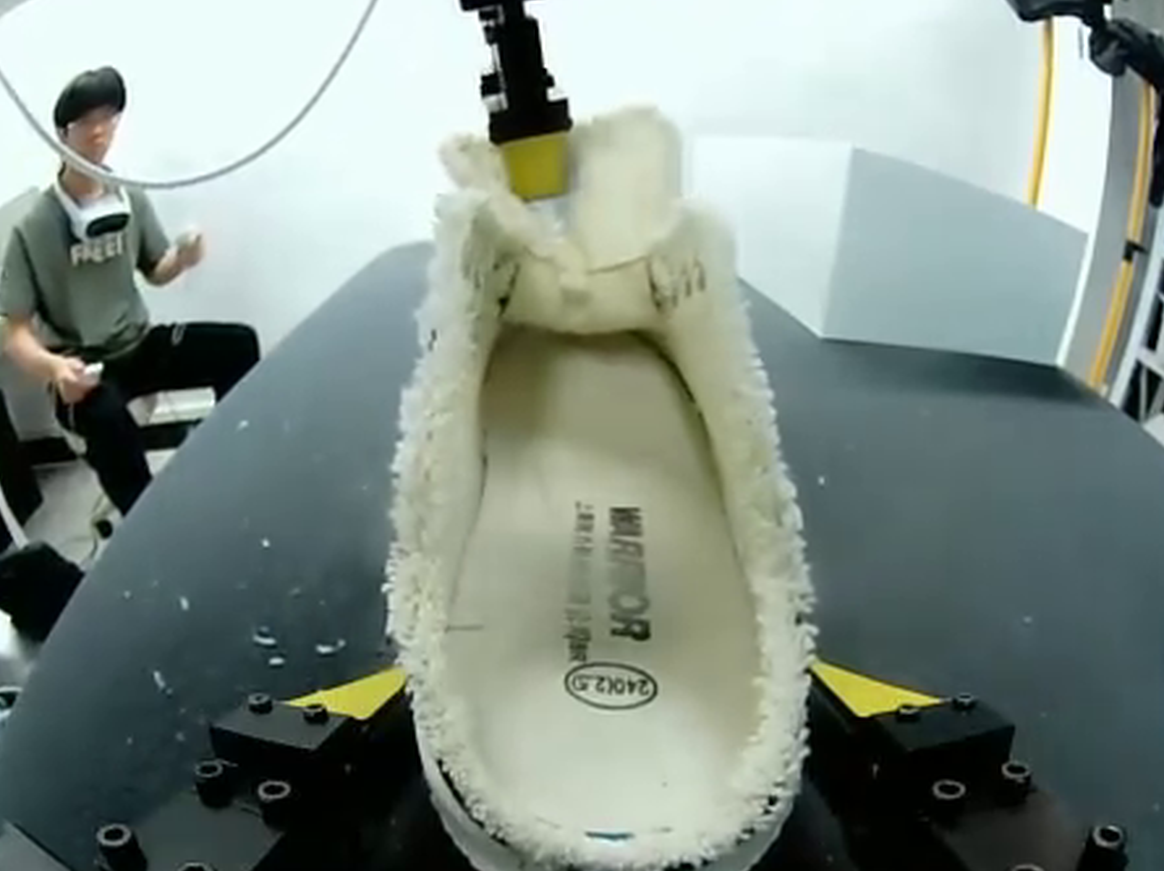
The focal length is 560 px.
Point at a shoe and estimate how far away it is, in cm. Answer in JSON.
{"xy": [600, 589], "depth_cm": 11.9}
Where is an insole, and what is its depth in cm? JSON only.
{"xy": [600, 649], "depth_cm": 10.6}
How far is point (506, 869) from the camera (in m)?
0.068
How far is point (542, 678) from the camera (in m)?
0.097
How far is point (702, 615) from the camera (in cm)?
11.3
